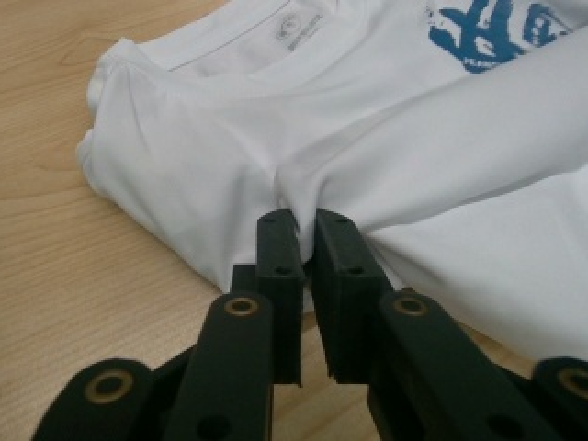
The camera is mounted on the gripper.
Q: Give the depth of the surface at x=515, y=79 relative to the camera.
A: ~16.9 centimeters
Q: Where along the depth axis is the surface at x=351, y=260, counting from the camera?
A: ~8.4 centimeters
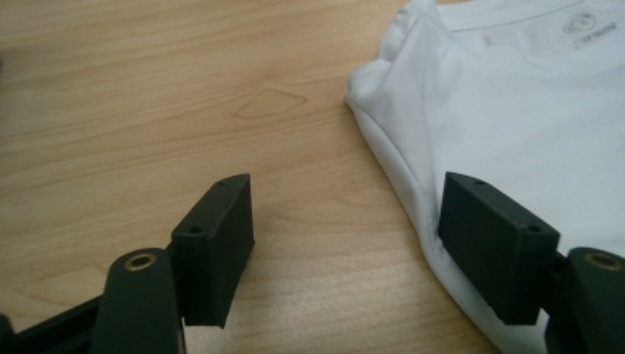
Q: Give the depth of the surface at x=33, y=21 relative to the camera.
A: ~17.1 centimeters
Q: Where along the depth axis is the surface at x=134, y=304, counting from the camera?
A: ~5.2 centimeters
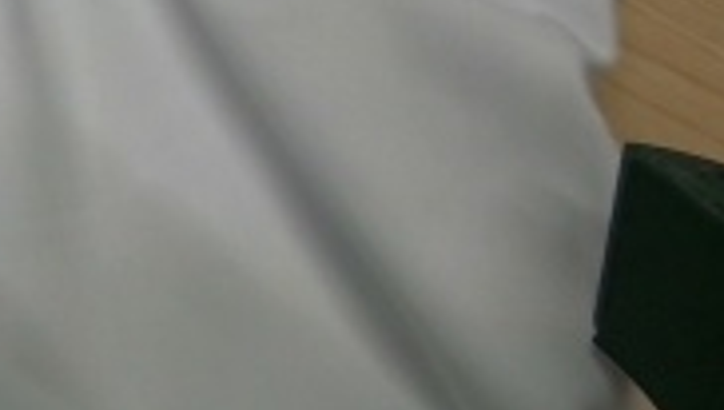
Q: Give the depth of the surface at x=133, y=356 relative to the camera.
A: ~10.9 centimeters
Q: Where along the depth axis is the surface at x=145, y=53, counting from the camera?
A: ~13.6 centimeters
